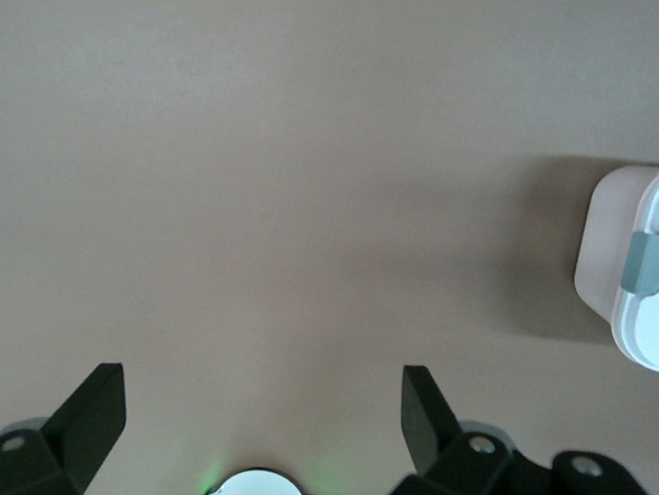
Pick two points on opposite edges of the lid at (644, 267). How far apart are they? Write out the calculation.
True size ~ 18.9 cm
Opposite edges: (644, 193), (644, 365)
Apparent size = 365 - 193 = 172 px
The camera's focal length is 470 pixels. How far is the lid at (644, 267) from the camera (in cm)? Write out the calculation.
Depth = focal length * true size / apparent size = 470 * 18.9 / 172 = 51.6 cm
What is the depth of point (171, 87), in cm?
62.5
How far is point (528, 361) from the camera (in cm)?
67.7
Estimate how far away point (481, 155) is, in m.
0.625
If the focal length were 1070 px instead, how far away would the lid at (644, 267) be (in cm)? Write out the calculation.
Depth = focal length * true size / apparent size = 1070 * 18.9 / 172 = 117.6 cm
